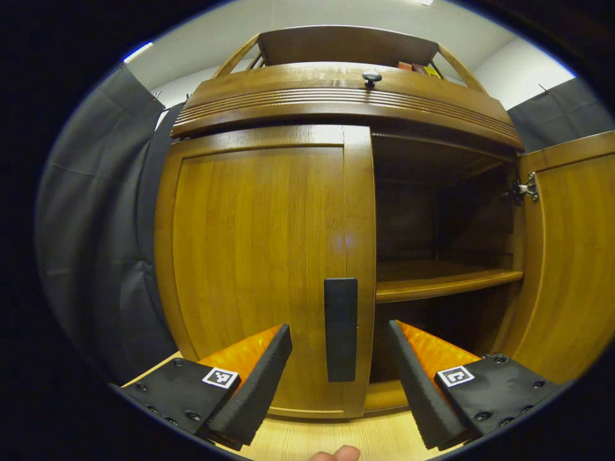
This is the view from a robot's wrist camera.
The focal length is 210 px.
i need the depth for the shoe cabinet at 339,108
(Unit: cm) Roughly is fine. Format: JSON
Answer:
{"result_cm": 22}
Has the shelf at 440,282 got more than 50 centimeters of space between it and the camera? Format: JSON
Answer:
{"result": false}
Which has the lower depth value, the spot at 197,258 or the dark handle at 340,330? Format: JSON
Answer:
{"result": "dark handle at 340,330"}
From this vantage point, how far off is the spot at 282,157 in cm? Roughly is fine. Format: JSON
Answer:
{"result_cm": 23}
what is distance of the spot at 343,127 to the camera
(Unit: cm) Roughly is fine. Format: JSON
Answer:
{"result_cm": 22}
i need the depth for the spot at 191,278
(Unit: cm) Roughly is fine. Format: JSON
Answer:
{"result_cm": 22}
